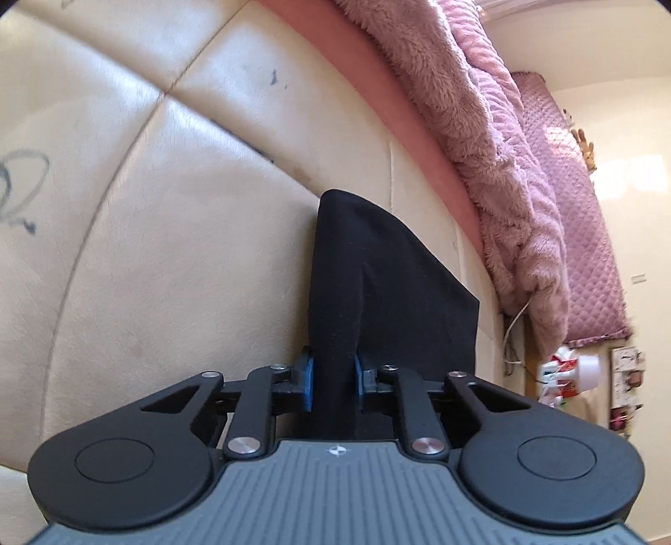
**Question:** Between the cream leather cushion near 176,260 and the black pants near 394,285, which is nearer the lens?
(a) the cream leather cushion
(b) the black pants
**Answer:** (a)

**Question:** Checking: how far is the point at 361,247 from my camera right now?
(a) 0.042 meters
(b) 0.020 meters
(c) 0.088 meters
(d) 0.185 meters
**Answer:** (d)

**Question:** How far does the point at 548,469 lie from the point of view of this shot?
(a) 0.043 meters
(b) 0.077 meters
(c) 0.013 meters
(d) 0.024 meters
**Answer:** (a)

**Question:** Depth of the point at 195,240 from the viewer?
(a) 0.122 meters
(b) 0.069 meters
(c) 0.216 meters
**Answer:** (a)

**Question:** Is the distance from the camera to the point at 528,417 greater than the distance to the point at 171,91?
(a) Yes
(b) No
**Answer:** (b)

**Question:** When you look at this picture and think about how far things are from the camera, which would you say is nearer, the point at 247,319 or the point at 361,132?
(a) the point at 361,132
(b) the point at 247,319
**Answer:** (b)

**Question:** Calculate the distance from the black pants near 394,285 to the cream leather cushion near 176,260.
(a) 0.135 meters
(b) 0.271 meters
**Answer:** (a)

